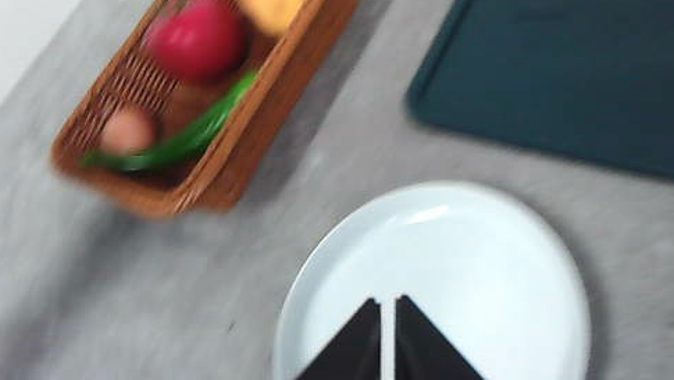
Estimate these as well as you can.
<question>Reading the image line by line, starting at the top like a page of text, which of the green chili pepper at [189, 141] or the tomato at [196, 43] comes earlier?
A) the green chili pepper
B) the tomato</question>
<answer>B) the tomato</answer>
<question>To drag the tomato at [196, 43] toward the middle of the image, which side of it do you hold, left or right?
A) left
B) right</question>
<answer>B) right</answer>
